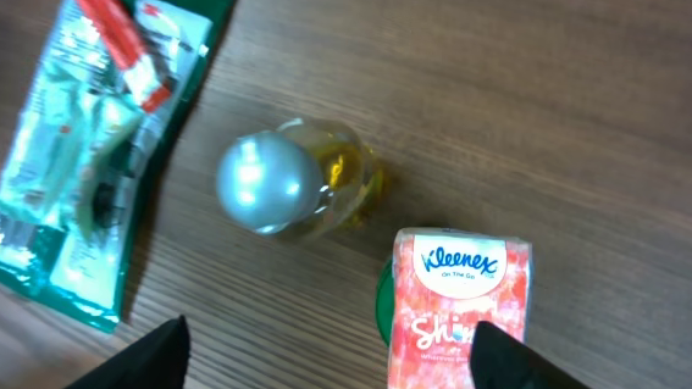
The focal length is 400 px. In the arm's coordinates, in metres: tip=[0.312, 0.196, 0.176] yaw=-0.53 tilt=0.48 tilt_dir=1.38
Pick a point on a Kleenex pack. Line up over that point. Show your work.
Kleenex pack: at (455, 321)
Spot straight below the gripper: (376, 250)
Offset right in the image ≈ 0.040 m
Offset up in the image ≈ -0.016 m
Image right, in the arm's axes = (cos(yaw), sin(yaw)) = (cos(-0.53), sin(-0.53)) = (0.863, -0.506)
Image up, in the arm's axes = (-sin(yaw), cos(yaw)) = (0.506, 0.863)
Move = offset right × image right + offset up × image up = 0.040 × (0.863, -0.506) + (-0.016) × (0.506, 0.863) = (0.026, -0.034) m
Target = tip + move = (0.312, 0.196) + (0.026, -0.034) = (0.338, 0.162) m
Distance to move = √(0.026² + (-0.034)²) = 0.043 m
Lined up to begin with (within 0.02 m)? 0.043 ≥ 0.02, so no
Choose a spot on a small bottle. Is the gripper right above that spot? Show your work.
Small bottle: at (291, 178)
Spot straight below the gripper: (376, 250)
Offset right in the image ≈ -0.018 m
Offset up in the image ≈ 0.040 m
Image right, in the arm's axes = (cos(yaw), sin(yaw)) = (cos(-0.53), sin(-0.53)) = (0.863, -0.506)
Image up, in the arm's axes = (-sin(yaw), cos(yaw)) = (0.506, 0.863)
Move = offset right × image right + offset up × image up = -0.018 × (0.863, -0.506) + 0.040 × (0.506, 0.863) = (0.005, 0.044) m
Target = tip + move = (0.312, 0.196) + (0.005, 0.044) = (0.317, 0.240) m
Distance to move = √(0.005² + 0.044²) = 0.044 m
Lined up (within 0.02 m)? 0.044 ≥ 0.02, so no
